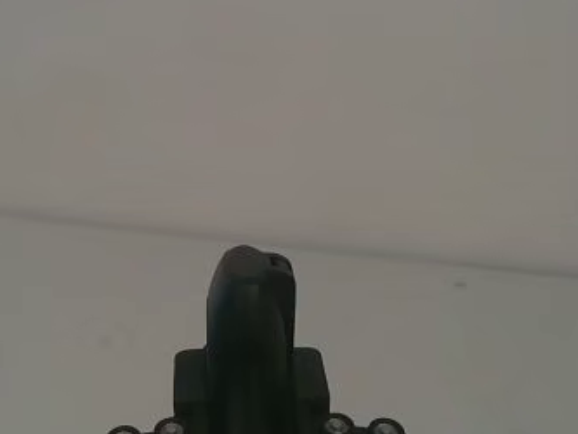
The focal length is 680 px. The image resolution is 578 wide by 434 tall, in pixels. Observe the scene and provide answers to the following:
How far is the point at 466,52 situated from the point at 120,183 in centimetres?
29.0

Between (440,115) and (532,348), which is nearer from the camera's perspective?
(532,348)

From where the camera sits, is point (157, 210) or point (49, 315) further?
point (157, 210)

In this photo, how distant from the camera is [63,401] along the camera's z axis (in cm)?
34.6

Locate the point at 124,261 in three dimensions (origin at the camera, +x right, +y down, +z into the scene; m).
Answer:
(-0.114, 0.031, 0.463)

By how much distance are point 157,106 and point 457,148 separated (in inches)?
9.42

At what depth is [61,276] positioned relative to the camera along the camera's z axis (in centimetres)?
44.3

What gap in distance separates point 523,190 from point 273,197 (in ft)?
0.656

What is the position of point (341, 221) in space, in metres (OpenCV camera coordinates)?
(0.042, 0.004, 0.579)

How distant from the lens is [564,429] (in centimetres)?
37.2

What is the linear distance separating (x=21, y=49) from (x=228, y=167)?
0.187 m

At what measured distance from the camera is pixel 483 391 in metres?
0.389

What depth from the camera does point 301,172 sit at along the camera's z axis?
56.3cm

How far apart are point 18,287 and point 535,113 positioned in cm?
39.8

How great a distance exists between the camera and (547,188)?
565 mm

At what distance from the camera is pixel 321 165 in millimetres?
561

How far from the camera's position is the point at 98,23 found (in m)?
0.507

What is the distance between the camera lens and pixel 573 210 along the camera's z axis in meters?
0.572

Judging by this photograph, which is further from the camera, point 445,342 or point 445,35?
point 445,35

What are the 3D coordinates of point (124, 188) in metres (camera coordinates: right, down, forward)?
(-0.140, -0.024, 0.566)

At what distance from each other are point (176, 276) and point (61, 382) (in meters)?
0.117
